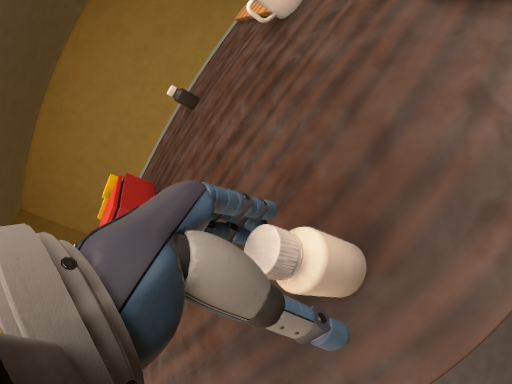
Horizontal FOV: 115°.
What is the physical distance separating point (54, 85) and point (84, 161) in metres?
2.087

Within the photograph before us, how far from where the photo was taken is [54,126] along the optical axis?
4.629 meters

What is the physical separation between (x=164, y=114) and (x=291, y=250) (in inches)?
243.65

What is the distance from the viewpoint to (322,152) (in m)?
0.251

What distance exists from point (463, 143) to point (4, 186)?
6486mm

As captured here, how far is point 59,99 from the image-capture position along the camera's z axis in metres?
4.371

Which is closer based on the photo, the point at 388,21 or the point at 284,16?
the point at 388,21

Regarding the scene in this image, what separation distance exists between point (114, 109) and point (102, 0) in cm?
259.2

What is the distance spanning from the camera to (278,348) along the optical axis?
203 mm

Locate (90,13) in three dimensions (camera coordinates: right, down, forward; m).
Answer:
(-3.521, -3.798, 3.652)

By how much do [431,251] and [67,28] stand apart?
6094 mm

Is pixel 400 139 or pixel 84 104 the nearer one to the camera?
pixel 400 139

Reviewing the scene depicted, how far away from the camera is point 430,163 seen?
0.518 ft

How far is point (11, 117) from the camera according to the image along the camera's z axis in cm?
288.0

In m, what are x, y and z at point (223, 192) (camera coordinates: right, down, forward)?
(-0.017, 0.000, 0.135)

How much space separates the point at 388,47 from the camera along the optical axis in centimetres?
22.0

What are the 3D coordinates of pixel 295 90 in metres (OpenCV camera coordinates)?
(0.054, -0.140, 0.329)

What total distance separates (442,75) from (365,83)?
86mm

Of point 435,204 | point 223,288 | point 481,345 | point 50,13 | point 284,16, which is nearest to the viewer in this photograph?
point 223,288

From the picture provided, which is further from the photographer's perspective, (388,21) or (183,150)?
(183,150)

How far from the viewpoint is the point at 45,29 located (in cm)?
253.8

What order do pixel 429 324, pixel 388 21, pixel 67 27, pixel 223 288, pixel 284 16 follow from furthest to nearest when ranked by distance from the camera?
pixel 67 27 > pixel 284 16 > pixel 388 21 > pixel 429 324 > pixel 223 288

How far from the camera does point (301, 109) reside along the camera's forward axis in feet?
0.996
